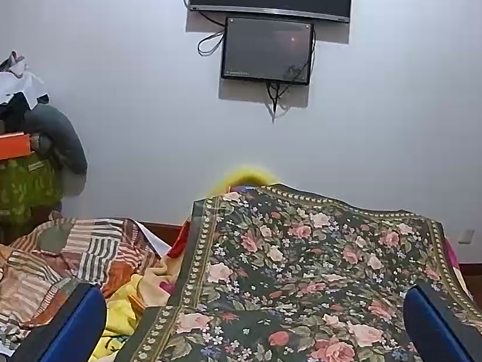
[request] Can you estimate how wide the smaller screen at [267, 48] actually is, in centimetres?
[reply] Around 38.9 cm across.
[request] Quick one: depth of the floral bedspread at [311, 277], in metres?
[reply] Around 0.772 m.
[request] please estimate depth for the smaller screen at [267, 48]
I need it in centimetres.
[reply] Approximately 152.1 cm.
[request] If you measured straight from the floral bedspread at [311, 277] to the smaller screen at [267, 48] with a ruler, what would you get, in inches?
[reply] Around 43.6 in, point to point.
